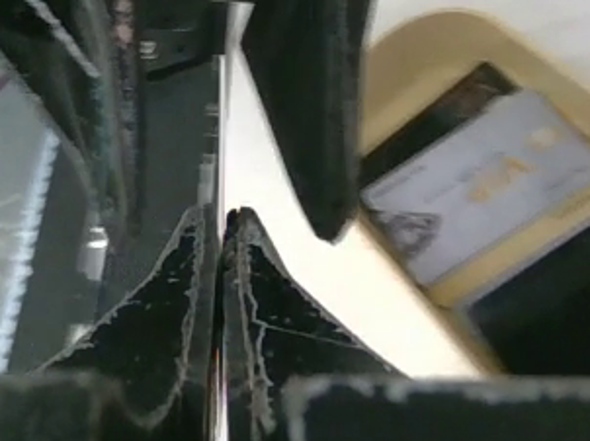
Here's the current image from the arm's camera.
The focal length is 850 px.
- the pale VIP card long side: 87 mm
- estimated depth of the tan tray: 381 mm
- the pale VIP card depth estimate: 347 mm
